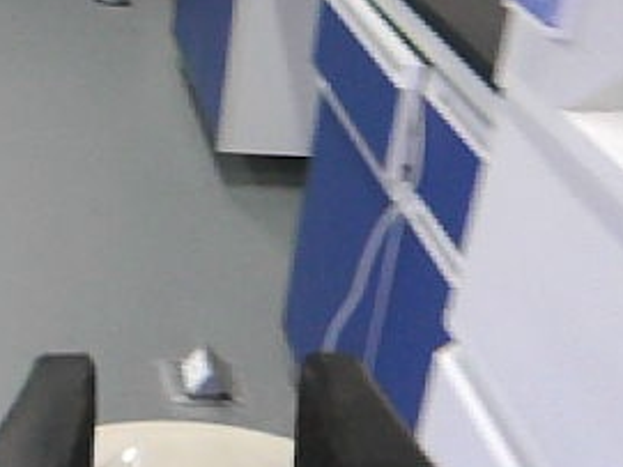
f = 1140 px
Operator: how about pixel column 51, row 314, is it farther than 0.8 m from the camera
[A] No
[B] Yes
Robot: [B]
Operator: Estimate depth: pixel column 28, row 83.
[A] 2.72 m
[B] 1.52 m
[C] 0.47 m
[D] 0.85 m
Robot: [A]
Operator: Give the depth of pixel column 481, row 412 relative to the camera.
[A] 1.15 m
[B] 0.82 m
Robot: [B]
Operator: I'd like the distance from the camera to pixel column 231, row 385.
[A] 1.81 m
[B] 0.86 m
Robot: [A]
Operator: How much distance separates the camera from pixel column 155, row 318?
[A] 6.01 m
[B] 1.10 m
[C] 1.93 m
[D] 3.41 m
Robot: [C]
